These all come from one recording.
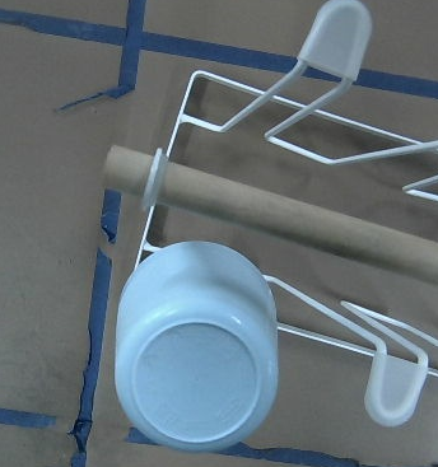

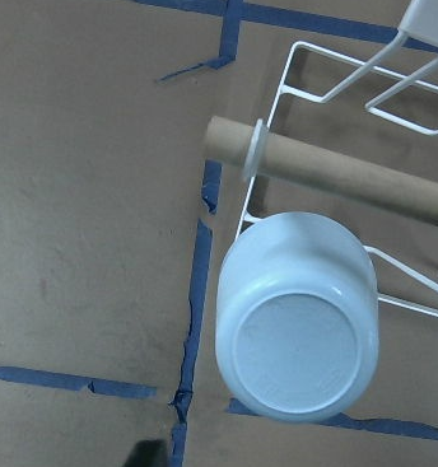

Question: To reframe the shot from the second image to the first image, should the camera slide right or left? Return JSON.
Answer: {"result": "right"}

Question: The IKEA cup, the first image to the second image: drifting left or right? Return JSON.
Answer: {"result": "right"}

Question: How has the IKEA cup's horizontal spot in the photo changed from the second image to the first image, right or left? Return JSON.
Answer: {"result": "left"}

